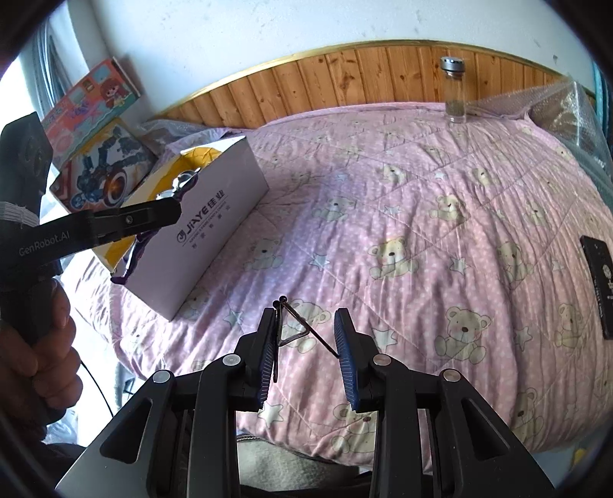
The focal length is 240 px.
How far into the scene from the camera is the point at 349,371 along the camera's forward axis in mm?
78

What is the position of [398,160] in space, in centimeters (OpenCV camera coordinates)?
(17.9, -17.6, 39.6)

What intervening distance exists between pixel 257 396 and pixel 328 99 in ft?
2.59

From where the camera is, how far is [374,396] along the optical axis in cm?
6.4

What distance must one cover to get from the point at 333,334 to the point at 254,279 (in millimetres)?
132

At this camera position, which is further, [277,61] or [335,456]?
[277,61]

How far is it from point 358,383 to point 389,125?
0.61 meters

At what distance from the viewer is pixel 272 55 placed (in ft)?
1.80

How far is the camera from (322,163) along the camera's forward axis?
17.86 inches

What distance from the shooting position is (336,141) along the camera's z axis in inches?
20.17

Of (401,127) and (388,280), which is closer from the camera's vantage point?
(388,280)

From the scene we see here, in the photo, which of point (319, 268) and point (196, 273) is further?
point (196, 273)

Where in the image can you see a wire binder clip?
(295,330)

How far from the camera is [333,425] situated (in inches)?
6.62

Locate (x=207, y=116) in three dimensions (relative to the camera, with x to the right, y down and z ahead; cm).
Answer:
(-38.7, -55.1, 77.7)

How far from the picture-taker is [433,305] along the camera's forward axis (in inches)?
8.42

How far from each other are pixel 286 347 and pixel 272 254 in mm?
138

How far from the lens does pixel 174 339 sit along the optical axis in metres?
0.27
